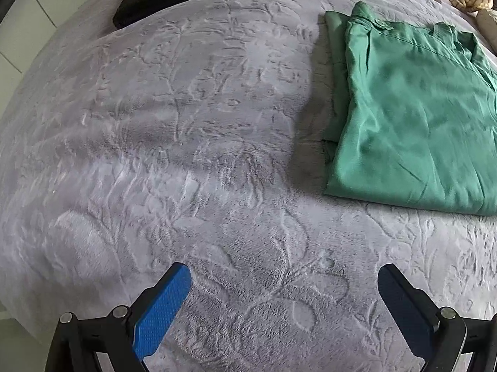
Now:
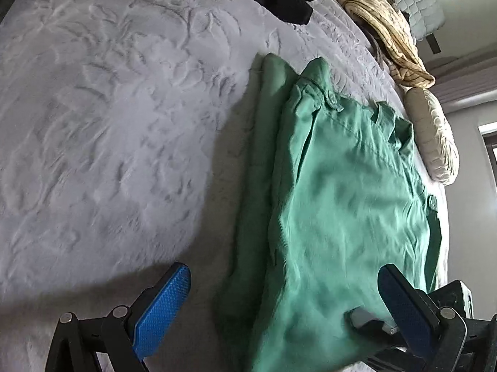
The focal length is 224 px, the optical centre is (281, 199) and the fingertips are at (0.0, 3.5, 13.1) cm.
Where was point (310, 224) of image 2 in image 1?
[385, 94]
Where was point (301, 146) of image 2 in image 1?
[363, 51]
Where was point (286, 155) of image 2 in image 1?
[349, 53]
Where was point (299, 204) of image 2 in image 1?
[373, 81]
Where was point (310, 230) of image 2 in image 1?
[385, 97]
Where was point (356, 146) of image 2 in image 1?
[413, 49]
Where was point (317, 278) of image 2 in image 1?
[396, 127]
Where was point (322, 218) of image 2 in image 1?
[396, 91]
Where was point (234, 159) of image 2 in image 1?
[323, 65]
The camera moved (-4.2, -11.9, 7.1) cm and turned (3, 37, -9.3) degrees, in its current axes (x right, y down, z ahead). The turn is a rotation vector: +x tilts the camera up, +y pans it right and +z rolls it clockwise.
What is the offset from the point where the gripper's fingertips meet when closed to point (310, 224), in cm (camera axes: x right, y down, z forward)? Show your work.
Same point in image 1: (385, 94)
Lens distortion: too large to triangulate
Estimated depth: about 17.5 cm
Right of the camera = (x - centre x) * depth / focal length = (310 - 281) * 17.5 / 224 = 2.3 cm
Down from the camera = (y - centre y) * depth / focal length = (224 - 199) * 17.5 / 224 = 2.0 cm
From the fingertips = (right, down, depth) - fingertips = (2.3, 2.0, 17.5) - (0.0, 3.5, 13.1) = (2.3, -1.5, 4.4) cm
Is that point where the fingertips would close? no
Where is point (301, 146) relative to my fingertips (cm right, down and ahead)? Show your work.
Same point in image 1: (363, 51)
Lens distortion: too large to triangulate
Estimated depth: about 16.8 cm
Right of the camera = (x - centre x) * depth / focal length = (301 - 281) * 16.8 / 224 = 1.5 cm
Down from the camera = (y - centre y) * depth / focal length = (146 - 199) * 16.8 / 224 = -4.0 cm
From the fingertips = (right, down, depth) - fingertips = (1.5, -4.0, 16.8) - (0.0, 3.5, 13.1) = (1.5, -7.5, 3.7) cm
Is that point where the fingertips would close? no
